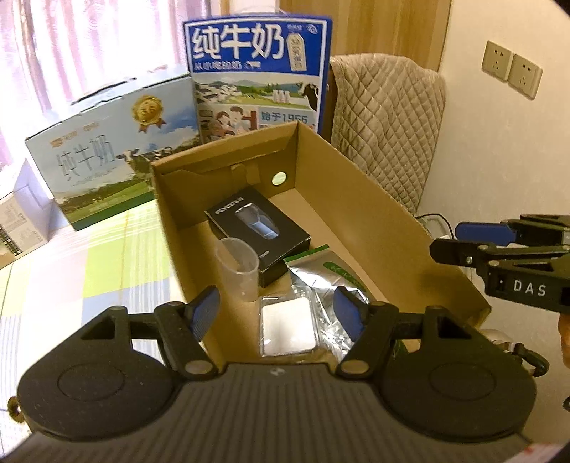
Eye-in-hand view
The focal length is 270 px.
The actual distance between pixel (455, 258) and pixel (160, 328) is close to 18 centimeters.
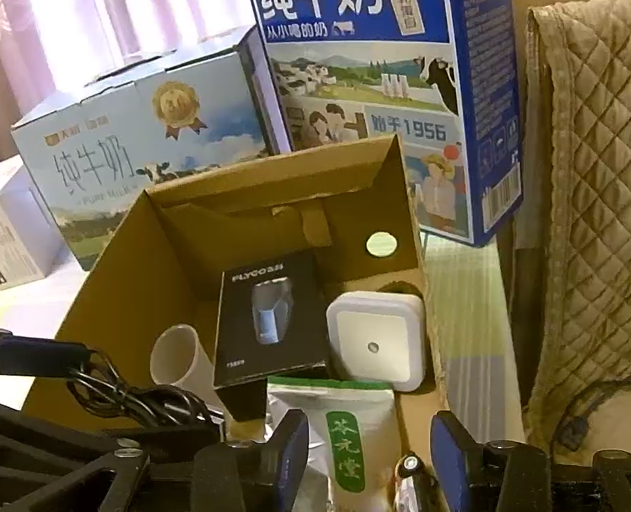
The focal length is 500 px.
The actual distance between pixel (13, 255) and pixel (53, 226) is close to 8 centimeters.
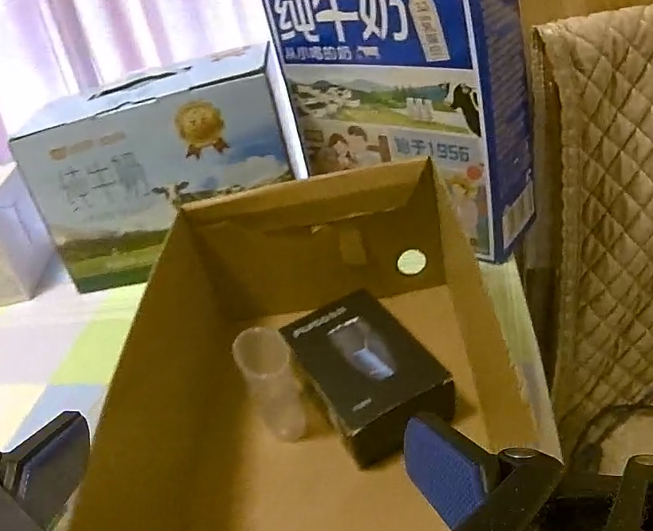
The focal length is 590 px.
The actual distance between pixel (89, 358) and pixel (303, 305) is close to 22 centimeters.
